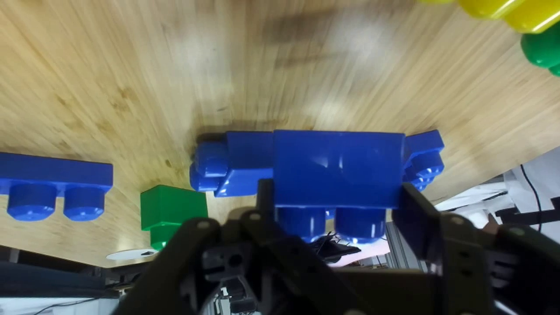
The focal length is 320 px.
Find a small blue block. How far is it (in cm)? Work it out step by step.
Location: (40, 178)
Opposite edges: (51, 214), (57, 158)
Size in pixels = sqrt((57 - 51)**2 + (214 - 158)**2) = 56 px
Physical size ~ 3.8 cm
Distance from the camera = focal length * physical size / size in pixels = 320 * 3.8 / 56 = 21.7 cm
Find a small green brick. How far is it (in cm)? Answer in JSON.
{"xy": [172, 204], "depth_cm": 30.7}
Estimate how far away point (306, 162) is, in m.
0.147
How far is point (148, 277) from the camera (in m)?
0.088
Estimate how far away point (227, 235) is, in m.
0.117
